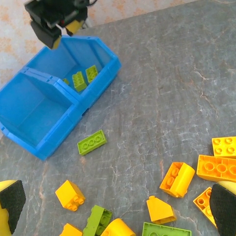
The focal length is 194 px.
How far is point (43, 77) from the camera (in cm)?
46.3
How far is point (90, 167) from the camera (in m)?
0.395
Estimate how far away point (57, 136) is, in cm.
43.4
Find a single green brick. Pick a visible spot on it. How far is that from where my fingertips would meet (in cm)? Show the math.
Where the fingertips would meet: at (117, 190), depth ≈ 9.4 cm
Single green brick: at (91, 141), depth ≈ 42.0 cm
Ahead = object depth − fingertip depth = 42.0 − 9.4 = 32.6 cm
Right of the fingertips ≈ -5.2 cm
Down from the fingertips ≈ 1.6 cm
Straight-line distance = √(ahead² + right² + down²) = √(32.6² + (-5.2)² + 1.6²) = 33.1 cm
